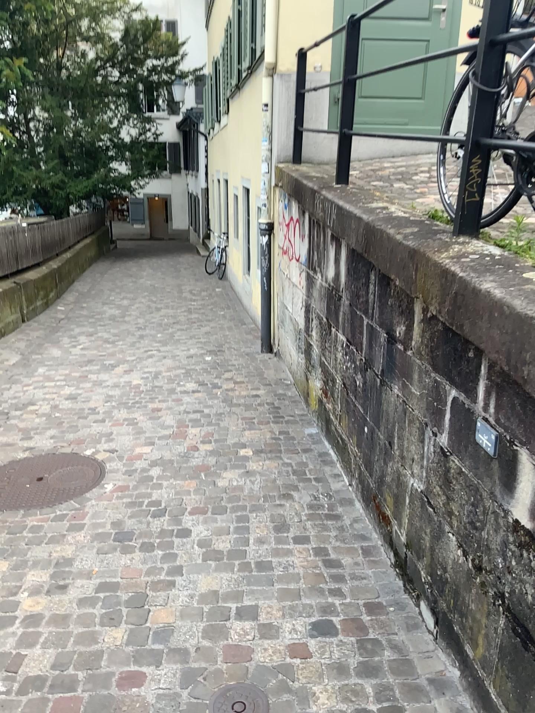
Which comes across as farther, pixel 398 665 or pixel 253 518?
pixel 253 518

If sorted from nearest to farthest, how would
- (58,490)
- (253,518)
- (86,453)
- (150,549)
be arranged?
1. (150,549)
2. (253,518)
3. (58,490)
4. (86,453)

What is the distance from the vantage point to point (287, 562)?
260cm

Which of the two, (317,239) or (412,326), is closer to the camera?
(412,326)

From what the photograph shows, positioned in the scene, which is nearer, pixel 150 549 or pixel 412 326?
pixel 412 326

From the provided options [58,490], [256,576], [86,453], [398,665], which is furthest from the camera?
[86,453]

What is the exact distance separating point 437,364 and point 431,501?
1.65 feet

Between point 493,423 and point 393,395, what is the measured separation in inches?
35.0

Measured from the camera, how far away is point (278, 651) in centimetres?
206

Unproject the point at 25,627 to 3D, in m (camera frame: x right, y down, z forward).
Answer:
(-0.91, 1.05, 2.22)

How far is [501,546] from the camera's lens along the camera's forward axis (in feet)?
5.44

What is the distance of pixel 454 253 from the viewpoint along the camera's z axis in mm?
1899

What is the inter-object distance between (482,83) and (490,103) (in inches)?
3.1

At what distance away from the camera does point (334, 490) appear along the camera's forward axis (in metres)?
3.27

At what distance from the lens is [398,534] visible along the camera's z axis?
2.48 metres

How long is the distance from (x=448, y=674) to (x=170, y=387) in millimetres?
3426

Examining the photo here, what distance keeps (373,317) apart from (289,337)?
2208 mm

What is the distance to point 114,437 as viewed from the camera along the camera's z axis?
4.03 m

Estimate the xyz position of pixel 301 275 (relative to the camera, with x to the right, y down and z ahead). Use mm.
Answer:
(265, -559, 4535)

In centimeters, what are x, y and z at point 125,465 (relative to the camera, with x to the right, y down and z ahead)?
(-86, 71, 361)

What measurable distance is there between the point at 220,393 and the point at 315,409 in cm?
89

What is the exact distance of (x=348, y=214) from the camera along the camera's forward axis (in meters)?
2.92

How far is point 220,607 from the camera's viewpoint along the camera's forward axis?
232 cm
